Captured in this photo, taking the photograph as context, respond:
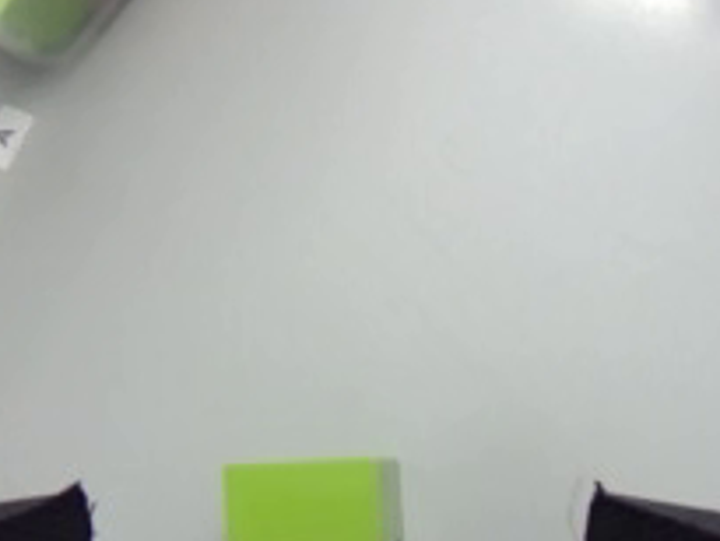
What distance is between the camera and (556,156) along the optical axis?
190mm

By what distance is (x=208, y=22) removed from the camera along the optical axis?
216mm

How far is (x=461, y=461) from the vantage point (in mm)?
177

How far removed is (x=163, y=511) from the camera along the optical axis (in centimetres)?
18.6

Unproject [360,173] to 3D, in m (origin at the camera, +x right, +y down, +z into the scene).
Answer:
(0.000, -0.024, 0.197)

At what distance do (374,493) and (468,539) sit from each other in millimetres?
38

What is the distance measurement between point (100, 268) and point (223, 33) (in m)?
0.074

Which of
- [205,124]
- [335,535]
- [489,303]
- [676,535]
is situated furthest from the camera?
[205,124]

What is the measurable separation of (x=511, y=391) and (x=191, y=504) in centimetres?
8.1

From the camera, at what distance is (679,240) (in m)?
0.180

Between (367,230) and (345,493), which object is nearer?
(345,493)

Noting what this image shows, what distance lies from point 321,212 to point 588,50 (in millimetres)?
81

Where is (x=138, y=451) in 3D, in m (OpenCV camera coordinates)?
(-0.055, 0.045, 0.190)

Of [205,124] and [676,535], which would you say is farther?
[205,124]

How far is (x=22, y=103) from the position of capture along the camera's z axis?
222mm

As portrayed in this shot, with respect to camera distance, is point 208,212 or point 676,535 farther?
point 208,212

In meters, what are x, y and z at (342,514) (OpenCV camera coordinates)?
(-0.003, 0.047, 0.148)

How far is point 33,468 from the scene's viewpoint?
0.194 metres

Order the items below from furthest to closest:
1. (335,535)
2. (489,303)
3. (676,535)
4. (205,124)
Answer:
(205,124)
(489,303)
(335,535)
(676,535)

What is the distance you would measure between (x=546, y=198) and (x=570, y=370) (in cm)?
4.2

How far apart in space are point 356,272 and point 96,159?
0.082 metres

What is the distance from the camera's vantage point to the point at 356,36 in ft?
0.678

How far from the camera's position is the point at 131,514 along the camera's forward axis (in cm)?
18.7
